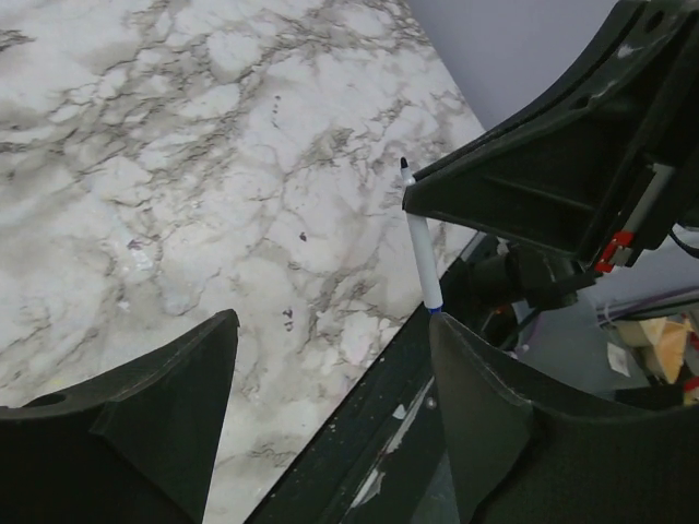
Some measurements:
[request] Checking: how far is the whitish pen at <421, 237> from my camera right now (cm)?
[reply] roughly 21.0cm
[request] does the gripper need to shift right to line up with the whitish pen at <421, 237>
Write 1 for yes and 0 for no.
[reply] 1
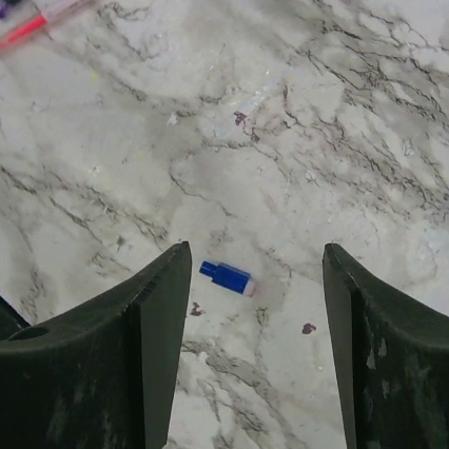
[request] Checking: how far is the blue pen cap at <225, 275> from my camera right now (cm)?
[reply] roughly 27.8cm
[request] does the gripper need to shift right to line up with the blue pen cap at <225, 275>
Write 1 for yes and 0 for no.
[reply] 0
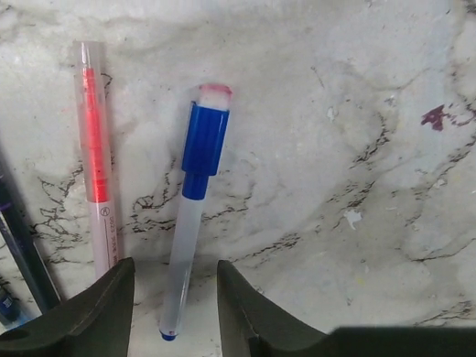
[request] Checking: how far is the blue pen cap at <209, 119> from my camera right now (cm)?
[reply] roughly 11.7cm
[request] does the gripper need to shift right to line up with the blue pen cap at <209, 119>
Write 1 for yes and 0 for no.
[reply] 1
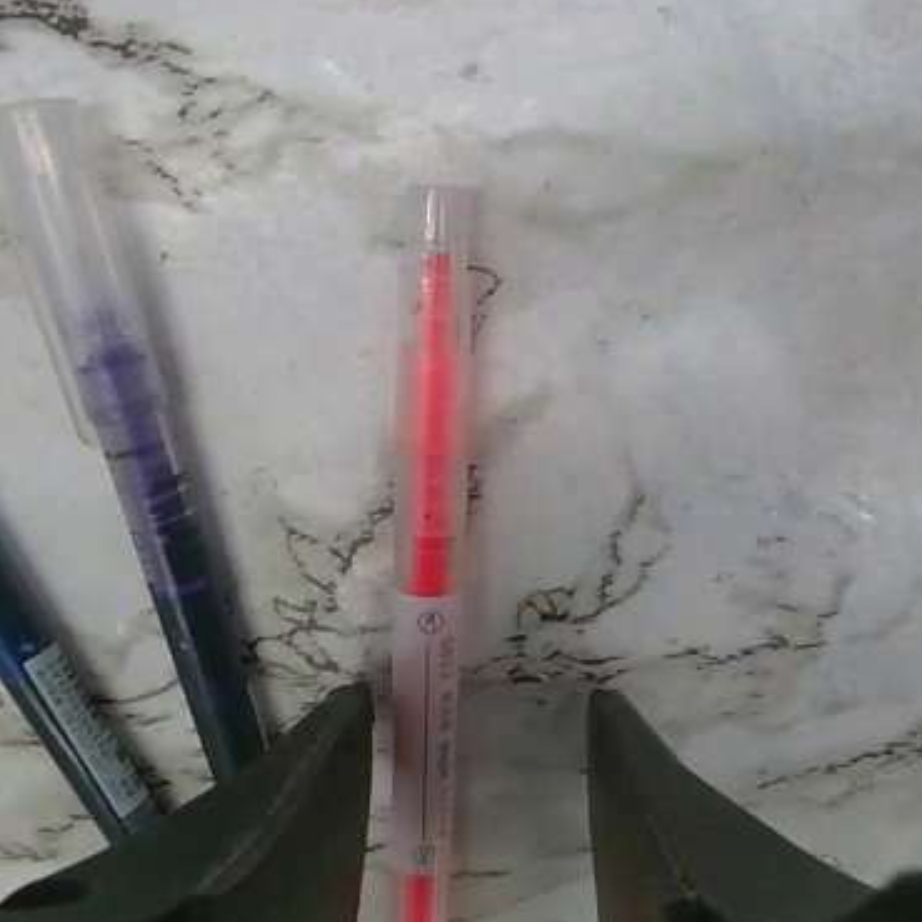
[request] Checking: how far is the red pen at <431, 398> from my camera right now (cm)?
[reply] roughly 13.4cm
